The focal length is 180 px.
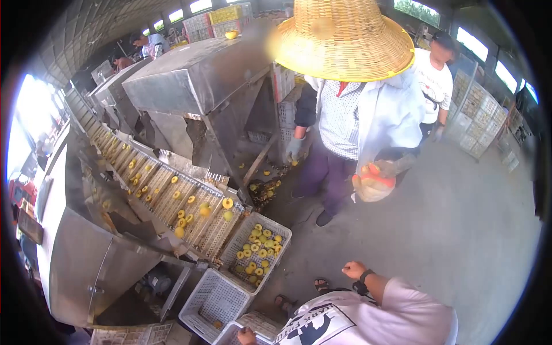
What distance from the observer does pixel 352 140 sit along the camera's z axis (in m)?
0.609

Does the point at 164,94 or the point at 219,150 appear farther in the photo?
the point at 219,150

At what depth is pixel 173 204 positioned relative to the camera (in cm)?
109.4

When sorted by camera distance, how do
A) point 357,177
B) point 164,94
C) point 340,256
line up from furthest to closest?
point 340,256, point 164,94, point 357,177

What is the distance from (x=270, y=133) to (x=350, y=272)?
1.176 meters

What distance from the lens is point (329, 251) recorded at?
1296 millimetres

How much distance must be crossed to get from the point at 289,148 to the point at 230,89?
0.445m

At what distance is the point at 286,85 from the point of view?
1248 millimetres

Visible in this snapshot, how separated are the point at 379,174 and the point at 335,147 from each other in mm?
376

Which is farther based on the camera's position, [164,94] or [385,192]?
[164,94]

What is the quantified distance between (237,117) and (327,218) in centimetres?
102.8

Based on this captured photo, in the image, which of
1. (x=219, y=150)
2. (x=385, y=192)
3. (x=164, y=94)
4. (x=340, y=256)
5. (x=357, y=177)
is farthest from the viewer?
(x=340, y=256)

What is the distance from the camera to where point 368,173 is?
366mm

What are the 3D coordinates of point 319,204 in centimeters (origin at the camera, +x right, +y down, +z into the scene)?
(33.9, 23.1, 142.5)

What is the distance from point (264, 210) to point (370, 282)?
125.2 centimetres

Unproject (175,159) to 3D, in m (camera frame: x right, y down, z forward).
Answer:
(-0.801, -0.140, 1.207)

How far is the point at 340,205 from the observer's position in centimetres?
126.1

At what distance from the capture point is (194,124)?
82.3 cm

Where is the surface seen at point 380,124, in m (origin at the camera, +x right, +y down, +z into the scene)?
(0.319, -0.164, 0.464)

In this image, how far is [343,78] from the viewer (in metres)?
0.261

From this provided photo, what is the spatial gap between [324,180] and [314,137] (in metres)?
0.352

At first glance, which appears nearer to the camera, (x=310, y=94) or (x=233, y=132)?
(x=310, y=94)

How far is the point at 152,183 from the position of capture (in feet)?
4.028
